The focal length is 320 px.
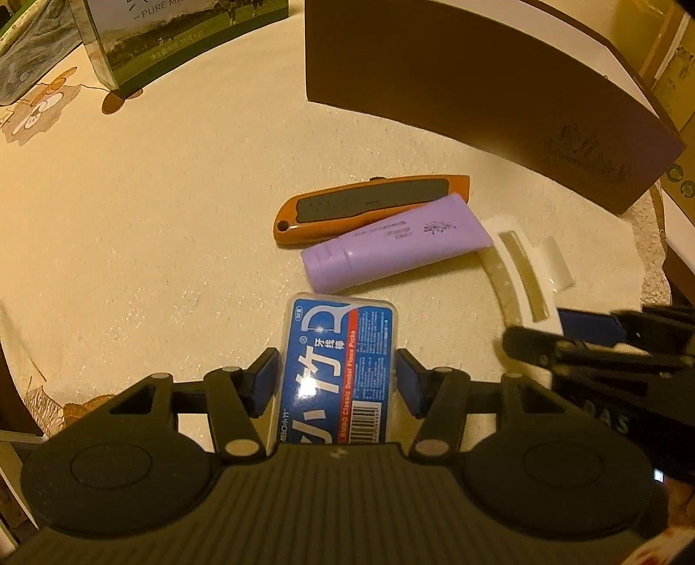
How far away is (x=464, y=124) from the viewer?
0.23 metres

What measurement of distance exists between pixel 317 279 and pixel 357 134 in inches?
5.65

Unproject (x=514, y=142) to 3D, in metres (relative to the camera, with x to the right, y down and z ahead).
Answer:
(0.150, -0.114, 0.229)

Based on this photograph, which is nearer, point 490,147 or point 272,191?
point 272,191

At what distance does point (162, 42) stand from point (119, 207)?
219 millimetres

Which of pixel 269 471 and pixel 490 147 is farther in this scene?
pixel 490 147

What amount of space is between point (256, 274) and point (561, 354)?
0.17 meters

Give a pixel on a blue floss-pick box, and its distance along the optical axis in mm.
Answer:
[339, 361], 134 mm

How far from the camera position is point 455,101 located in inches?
8.55

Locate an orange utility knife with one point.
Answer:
[369, 204]

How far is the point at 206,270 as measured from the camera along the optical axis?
0.630 ft

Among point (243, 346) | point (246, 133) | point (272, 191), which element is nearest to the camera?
point (243, 346)

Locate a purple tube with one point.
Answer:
(395,248)

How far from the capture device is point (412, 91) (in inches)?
8.81

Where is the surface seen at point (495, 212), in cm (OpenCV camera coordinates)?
(12.0, -4.9, 22.2)

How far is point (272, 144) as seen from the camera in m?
0.24

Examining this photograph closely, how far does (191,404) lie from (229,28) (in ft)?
1.43

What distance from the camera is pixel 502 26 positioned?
145 mm

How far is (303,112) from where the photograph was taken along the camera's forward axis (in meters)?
0.26

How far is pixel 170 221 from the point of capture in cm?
20.6
